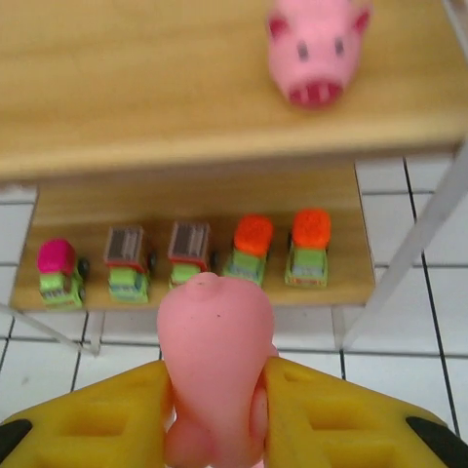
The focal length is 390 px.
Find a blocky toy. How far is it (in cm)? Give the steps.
Pixel: (64, 272)
Edges: (63, 239), (63, 308)
Apparent size = 308 − 239 = 69 px
Physical size ≈ 5.3 cm
Depth = focal length × physical size / apparent size = 390 × 5.3 / 69 = 30.0 cm
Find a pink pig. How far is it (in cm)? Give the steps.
Pixel: (316, 34)
Edges: (268, 54), (359, 54)
Apparent size = 359 − 268 = 91 px
Physical size ≈ 2.9 cm
Depth = focal length × physical size / apparent size = 390 × 2.9 / 91 = 12.4 cm
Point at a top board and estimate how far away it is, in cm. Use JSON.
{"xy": [17, 90], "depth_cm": 16.9}
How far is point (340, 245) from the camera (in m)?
0.293
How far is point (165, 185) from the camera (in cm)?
34.5
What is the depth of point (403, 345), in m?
0.404
